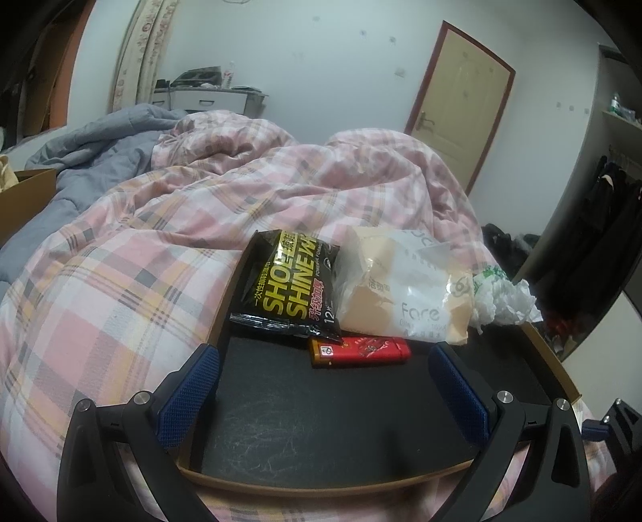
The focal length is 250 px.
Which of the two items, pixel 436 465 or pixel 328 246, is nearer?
pixel 436 465

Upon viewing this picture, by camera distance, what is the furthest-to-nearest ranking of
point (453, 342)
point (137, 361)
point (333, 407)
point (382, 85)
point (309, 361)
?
point (382, 85)
point (453, 342)
point (309, 361)
point (333, 407)
point (137, 361)

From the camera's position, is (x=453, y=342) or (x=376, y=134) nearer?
(x=453, y=342)

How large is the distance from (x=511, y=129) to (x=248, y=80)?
2368 millimetres

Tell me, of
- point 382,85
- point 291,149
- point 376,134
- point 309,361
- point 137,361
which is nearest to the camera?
point 137,361

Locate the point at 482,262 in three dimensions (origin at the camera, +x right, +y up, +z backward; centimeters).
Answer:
(33.8, 1.7, -44.8)

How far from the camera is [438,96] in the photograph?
1562 mm

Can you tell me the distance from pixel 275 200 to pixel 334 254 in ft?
0.396

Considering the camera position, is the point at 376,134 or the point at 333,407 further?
the point at 376,134

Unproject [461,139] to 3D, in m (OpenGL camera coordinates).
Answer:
(1.262, 1.215, -1.784)

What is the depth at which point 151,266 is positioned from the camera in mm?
140

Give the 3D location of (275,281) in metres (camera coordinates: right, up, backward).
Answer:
(-0.037, -0.008, -0.178)

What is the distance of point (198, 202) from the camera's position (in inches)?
8.91

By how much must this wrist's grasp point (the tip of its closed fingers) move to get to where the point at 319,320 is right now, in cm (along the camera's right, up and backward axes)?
(-0.4, -0.1, -4.3)

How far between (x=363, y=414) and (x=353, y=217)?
0.943 ft

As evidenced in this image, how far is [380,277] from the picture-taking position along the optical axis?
0.183m

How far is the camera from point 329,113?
1722 millimetres

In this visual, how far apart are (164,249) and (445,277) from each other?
0.812 ft

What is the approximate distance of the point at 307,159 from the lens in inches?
16.42

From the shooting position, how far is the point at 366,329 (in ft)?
0.597

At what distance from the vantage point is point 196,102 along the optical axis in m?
1.249

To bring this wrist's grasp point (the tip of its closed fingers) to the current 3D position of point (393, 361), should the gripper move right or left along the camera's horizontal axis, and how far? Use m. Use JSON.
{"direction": "right", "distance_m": 0.052}

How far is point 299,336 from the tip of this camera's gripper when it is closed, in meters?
0.043

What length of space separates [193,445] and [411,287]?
0.196 metres

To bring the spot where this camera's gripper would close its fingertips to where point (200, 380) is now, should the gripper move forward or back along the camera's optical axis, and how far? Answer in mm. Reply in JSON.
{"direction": "back", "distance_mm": 47}

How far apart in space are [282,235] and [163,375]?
14.3 centimetres

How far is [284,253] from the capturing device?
193 mm
